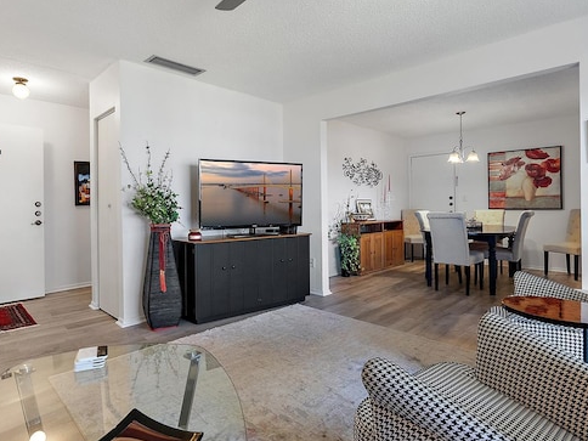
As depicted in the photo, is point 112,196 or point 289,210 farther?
point 289,210

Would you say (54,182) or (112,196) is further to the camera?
(54,182)

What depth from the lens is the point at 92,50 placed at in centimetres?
288

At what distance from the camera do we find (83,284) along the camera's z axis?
4729 millimetres

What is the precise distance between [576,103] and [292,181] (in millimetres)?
4148

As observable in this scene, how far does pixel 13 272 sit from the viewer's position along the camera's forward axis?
392cm

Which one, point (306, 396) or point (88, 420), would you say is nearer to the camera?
point (88, 420)

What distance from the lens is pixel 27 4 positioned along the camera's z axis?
84.7 inches

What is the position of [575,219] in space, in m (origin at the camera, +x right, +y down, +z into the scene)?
(4.00, -0.03, 5.46)

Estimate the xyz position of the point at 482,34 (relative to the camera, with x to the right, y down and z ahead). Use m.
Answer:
(1.49, -1.49, 2.91)

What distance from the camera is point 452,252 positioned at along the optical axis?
4.64m

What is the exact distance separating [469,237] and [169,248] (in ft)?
12.3

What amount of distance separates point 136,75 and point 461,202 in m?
6.13

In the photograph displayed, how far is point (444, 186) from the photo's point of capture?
7.26 m

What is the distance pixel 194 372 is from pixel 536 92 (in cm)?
508

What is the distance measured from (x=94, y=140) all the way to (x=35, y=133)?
1048 millimetres

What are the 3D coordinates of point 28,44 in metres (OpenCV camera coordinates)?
(-2.20, -1.46, 2.70)

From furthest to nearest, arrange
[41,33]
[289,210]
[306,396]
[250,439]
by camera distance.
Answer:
1. [289,210]
2. [41,33]
3. [306,396]
4. [250,439]

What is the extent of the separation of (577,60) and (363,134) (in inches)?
153

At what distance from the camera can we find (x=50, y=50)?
9.28 ft

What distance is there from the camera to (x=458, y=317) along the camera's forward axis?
3.65 m

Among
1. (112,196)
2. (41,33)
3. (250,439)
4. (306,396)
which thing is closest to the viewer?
(250,439)

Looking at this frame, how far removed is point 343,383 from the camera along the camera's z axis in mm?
2257
